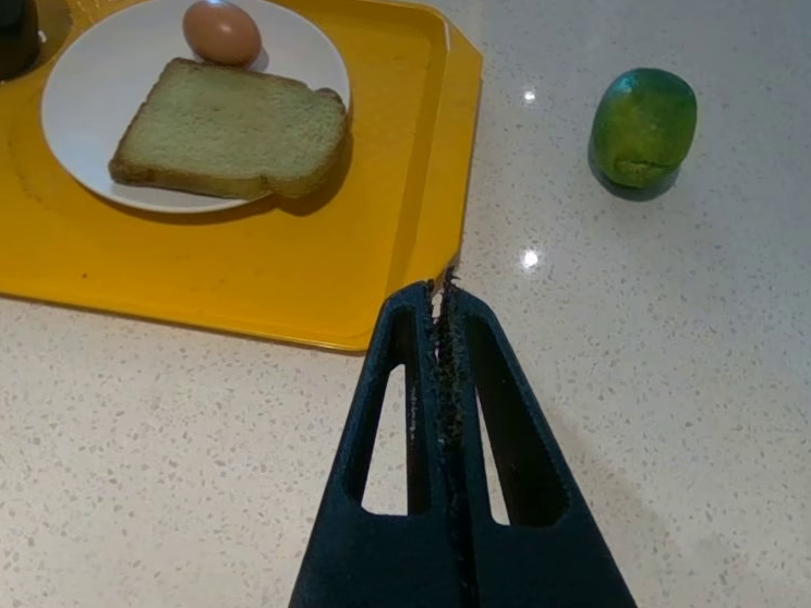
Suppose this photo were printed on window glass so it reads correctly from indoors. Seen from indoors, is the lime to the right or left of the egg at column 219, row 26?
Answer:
Right
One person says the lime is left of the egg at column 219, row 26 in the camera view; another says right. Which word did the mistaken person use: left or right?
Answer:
Left
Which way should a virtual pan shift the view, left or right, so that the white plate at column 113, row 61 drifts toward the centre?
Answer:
Left
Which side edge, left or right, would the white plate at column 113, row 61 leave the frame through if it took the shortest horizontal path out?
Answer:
Left
